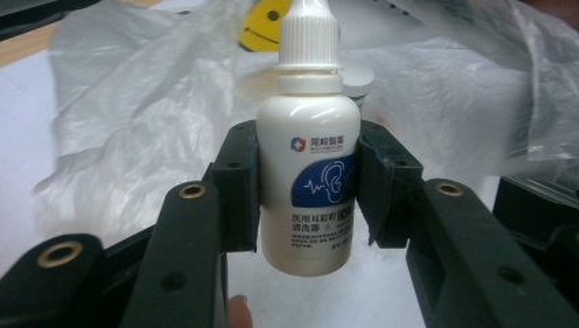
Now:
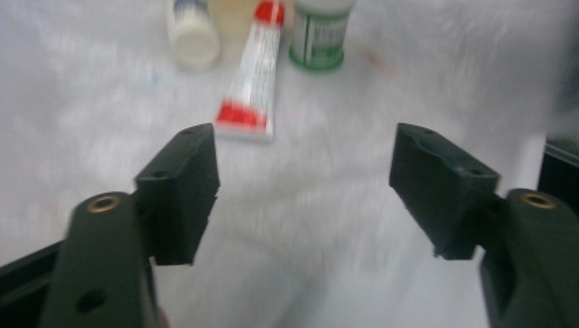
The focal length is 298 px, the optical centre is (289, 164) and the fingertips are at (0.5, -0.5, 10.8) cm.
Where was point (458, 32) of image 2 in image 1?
[439, 99]
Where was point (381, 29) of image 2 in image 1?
[385, 96]
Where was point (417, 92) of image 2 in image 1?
[412, 144]
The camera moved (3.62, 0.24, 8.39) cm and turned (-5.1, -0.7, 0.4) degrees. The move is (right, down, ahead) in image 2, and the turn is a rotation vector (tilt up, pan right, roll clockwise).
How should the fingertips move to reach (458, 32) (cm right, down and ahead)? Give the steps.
Match in image 1: (439, 99)
Lens distortion: small
Corrected for the turn = (439, 99) rotated by (5.1, 0.7, -0.4) degrees = (447, 69)
Shift in y = 69 − 32 = 37 px
Pixels from centre = 69 − 164 = -95 px
Depth = (focal length × move down − pixels from centre × move ahead) ÷ shift = (298 × 0.24 − (-95) × 8.39) ÷ 37 = (71.52 − (-797.05)) ÷ 37 = 868.57 ÷ 37 = 23.5 cm
Right of the camera ≈ 13.4 cm
Down from the camera ≈ -10.6 cm
Offset = (right, down, depth) − fingertips = (13.4, -10.6, 23.5) − (0.5, -0.5, 10.8) = (12.9, -10.1, 12.7) cm
Would the fingertips close on that exact spot? no
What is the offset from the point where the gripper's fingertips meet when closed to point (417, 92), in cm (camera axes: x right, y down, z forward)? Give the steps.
Match in image 1: (412, 144)
Lens distortion: small
Corrected for the turn = (412, 144) rotated by (5.1, 0.7, -0.4) degrees = (417, 116)
Shift in y = 116 − 92 = 24 px
Pixels from centre = 116 − 164 = -48 px
Depth = (focal length × move down − pixels from centre × move ahead) ÷ shift = (298 × 0.24 − (-48) × 8.39) ÷ 24 = (71.52 − (-402.72)) ÷ 24 = 474.24 ÷ 24 = 19.8 cm
Right of the camera = (x − centre x) × depth ÷ focal length = (417 − 289) × 19.8 ÷ 298 = 8.5 cm
Down from the camera = (y − centre y) × depth ÷ focal length = (92 − 164) × 19.8 ÷ 298 = -4.8 cm
Offset = (right, down, depth) − fingertips = (8.5, -4.8, 19.8) − (0.5, -0.5, 10.8) = (8.0, -4.3, 9.0) cm
Would the fingertips close on that exact spot? no
